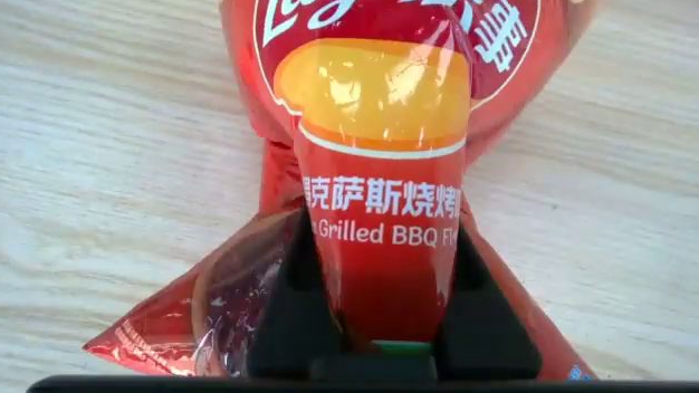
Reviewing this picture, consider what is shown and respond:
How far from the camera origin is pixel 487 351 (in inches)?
2.69

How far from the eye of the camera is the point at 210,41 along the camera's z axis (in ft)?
0.599

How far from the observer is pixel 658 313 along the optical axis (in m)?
0.199

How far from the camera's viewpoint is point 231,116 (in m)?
0.184

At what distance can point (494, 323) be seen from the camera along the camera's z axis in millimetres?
74

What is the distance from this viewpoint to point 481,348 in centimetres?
6.9

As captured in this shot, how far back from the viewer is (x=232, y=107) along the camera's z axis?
0.184 m

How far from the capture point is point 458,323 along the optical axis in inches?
2.93

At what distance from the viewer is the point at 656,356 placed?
19.9 cm
